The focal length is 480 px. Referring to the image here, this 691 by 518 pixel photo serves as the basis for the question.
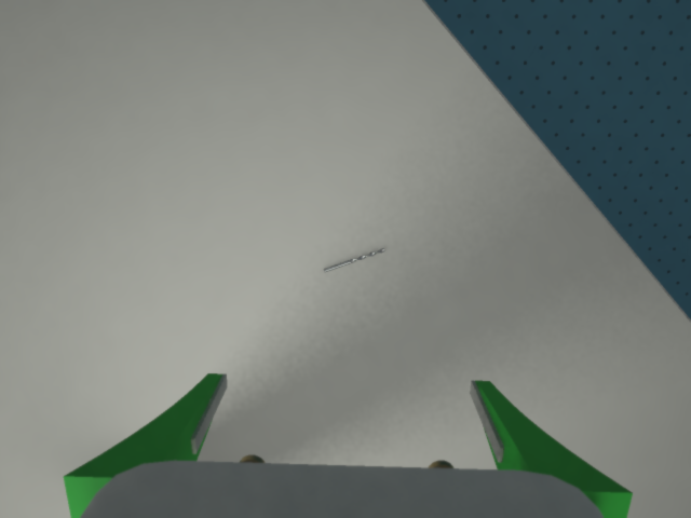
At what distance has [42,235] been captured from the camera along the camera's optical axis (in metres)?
0.411

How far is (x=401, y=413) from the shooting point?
472mm

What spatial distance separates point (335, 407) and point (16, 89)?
0.384 metres

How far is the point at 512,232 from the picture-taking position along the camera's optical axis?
1.343 feet

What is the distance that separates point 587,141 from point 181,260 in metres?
0.943

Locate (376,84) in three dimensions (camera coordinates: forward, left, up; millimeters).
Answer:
(370, -24, 135)

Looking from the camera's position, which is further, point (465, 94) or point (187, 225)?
point (187, 225)

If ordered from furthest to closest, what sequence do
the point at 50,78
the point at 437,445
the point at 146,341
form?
the point at 437,445
the point at 146,341
the point at 50,78

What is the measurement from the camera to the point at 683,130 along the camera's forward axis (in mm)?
1023

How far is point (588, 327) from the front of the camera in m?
0.440

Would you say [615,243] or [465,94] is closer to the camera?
[465,94]

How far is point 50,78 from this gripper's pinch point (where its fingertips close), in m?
0.366

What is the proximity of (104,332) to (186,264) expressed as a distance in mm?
107

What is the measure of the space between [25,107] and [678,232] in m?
1.253

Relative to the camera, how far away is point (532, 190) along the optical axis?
39.7 centimetres

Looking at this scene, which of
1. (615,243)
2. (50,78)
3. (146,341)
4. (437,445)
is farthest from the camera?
(437,445)

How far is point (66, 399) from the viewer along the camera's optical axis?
0.467m

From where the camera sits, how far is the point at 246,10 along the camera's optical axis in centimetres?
35.2

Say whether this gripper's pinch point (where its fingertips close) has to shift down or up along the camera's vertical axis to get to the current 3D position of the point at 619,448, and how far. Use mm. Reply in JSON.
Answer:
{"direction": "down", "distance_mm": 155}

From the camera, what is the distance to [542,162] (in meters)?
0.389

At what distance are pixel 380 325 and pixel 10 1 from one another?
0.385 meters

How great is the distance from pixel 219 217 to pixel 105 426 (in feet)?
0.833

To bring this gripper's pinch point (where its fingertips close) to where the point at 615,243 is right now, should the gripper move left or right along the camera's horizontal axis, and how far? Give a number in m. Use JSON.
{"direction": "right", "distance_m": 0.233}

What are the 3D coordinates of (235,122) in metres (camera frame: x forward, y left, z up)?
(0.379, 0.087, 0.109)

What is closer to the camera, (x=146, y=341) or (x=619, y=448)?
(x=146, y=341)

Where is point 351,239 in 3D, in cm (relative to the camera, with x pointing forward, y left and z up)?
(41.1, -0.5, 1.7)

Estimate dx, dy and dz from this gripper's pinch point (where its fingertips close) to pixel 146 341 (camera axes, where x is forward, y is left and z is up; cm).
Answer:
(30.0, 18.7, -3.9)
